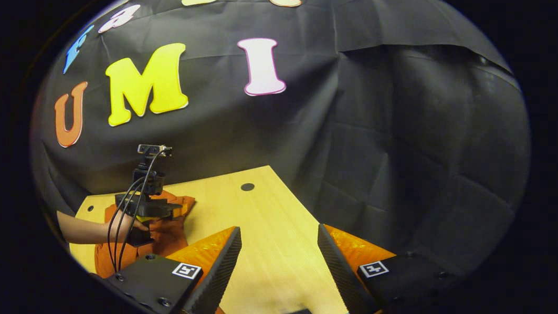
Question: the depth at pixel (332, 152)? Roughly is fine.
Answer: About 34 in.

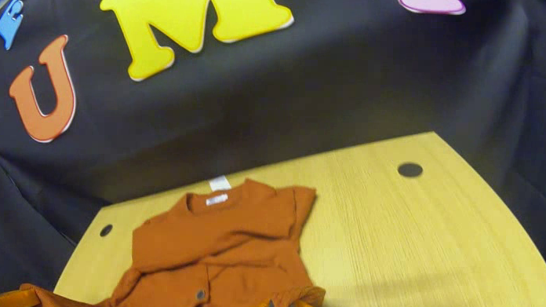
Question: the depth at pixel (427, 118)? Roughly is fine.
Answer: About 22 in.

